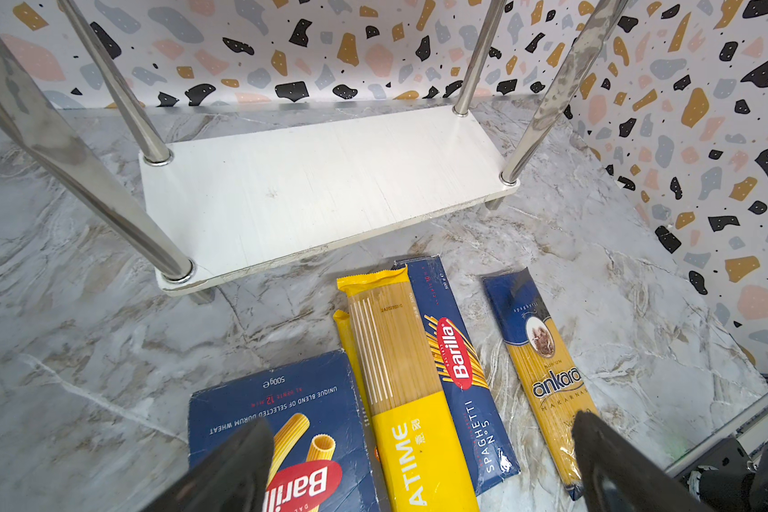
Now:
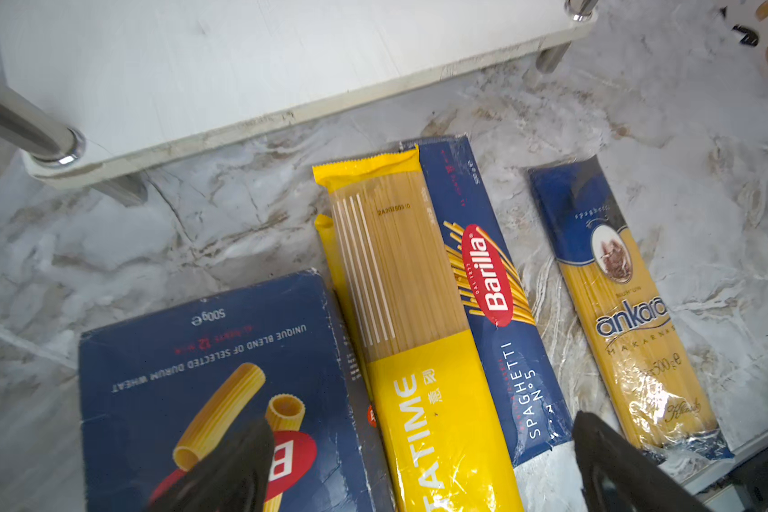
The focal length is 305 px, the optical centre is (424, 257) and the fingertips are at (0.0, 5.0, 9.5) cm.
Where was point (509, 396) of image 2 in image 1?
[471, 440]
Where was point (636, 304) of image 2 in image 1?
[558, 372]
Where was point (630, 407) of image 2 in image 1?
[560, 452]
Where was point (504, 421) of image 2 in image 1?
[468, 459]
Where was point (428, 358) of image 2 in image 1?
[415, 411]
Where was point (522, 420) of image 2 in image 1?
[481, 458]
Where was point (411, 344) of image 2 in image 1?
[403, 401]
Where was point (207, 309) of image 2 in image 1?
[273, 376]
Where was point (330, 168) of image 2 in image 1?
[348, 279]
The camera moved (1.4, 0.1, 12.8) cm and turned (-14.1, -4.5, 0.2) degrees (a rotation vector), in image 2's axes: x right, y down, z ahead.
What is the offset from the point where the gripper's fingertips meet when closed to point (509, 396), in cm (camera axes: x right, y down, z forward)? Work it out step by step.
Match in image 1: (471, 440)
Lens distortion: small, but non-square pixels can throw off triangulation
Depth ≈ 23.3 cm
Right of the camera ≈ 6.5 cm
Down from the camera ≈ 9.9 cm
Offset = (right, down, depth) - fingertips = (6.5, 9.9, 23.3) - (0.0, 5.0, 9.5) = (6.5, 4.9, 13.8) cm
Between the fingers? no
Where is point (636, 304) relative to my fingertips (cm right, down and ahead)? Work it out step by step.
Match in image 1: (558, 372)
Lens distortion: small
Corrected for the turn = (558, 372) rotated by (14.1, 4.5, -0.2) degrees = (579, 294)
Disparity in x = 579 - 636 = -57 px
Pixels from centre = 579 - 424 = 155 px
Depth = (focal length · move right - pixels from centre · move ahead) / disparity = (305 · 1.4 - 155 · 12.8) / (-57) = (427 - 1984) / (-57) = -1557 / (-57) = 27.3 cm
Right of the camera ≈ 19.1 cm
Down from the camera ≈ 3.8 cm
Offset = (right, down, depth) - fingertips = (19.1, 3.8, 27.3) - (0.0, 5.0, 9.5) = (19.1, -1.2, 17.8) cm
Between the fingers? no
